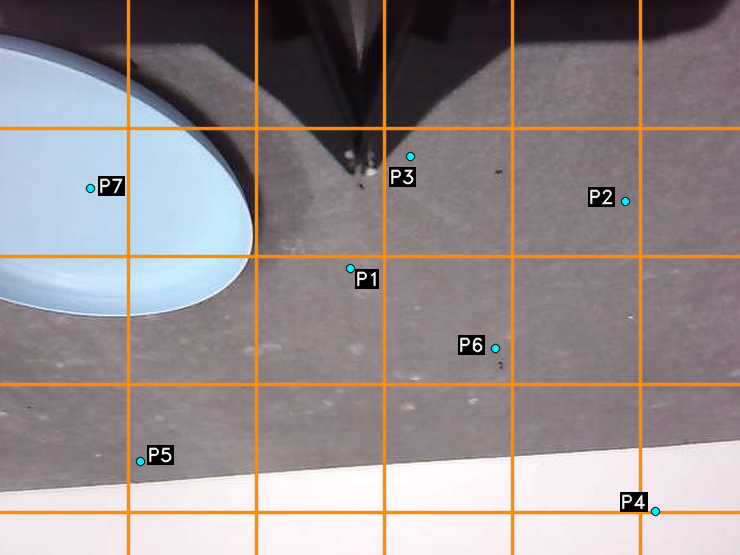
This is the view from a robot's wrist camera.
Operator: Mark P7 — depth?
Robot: 30.2 centimetres
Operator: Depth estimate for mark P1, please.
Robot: 37.5 centimetres
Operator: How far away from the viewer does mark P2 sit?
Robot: 32.1 centimetres
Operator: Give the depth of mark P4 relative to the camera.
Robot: 65.9 centimetres
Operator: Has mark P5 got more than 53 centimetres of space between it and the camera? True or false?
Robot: true
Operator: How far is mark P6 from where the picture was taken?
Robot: 47.3 centimetres
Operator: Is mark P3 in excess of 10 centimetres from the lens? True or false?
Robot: true
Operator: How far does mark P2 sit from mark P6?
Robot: 18.6 centimetres
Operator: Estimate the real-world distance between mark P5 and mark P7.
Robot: 52.9 centimetres
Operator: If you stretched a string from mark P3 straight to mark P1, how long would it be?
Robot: 10.6 centimetres
